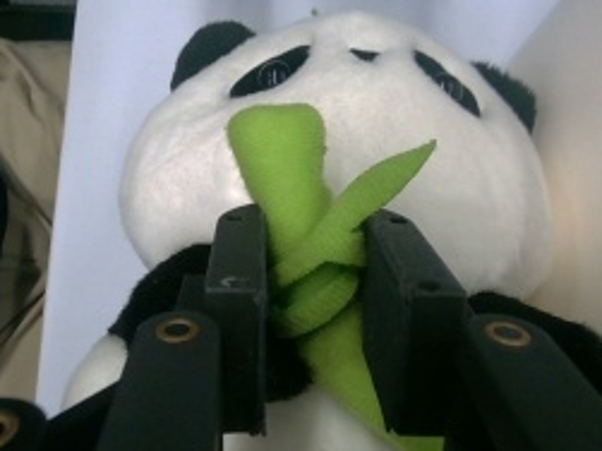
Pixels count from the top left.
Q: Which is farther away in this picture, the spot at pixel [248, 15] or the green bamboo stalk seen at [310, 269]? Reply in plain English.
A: When the spot at pixel [248, 15] and the green bamboo stalk seen at [310, 269] are compared by camera distance, the farther is the spot at pixel [248, 15].
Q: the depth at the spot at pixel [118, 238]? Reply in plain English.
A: The camera depth at the spot at pixel [118, 238] is 24.3 cm.
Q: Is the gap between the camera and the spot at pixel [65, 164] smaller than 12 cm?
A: no
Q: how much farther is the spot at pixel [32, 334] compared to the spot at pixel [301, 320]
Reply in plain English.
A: The range offset of the spot at pixel [32, 334] beyond the spot at pixel [301, 320] is 25.5 cm.
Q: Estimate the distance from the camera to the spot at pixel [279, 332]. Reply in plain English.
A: The depth of the spot at pixel [279, 332] is 10.1 cm.
